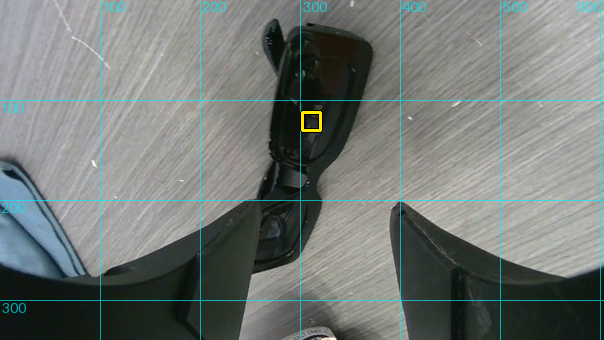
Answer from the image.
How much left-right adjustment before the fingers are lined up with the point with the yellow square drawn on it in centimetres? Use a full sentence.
With respect to the gripper tips, the lateral displacement of the point with the yellow square drawn on it is 0.5 cm to the left.
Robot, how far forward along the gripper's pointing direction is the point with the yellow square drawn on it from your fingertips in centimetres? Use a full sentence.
Along the tool axis, the point with the yellow square drawn on it sits beyond the tool tip by 3.1 cm.
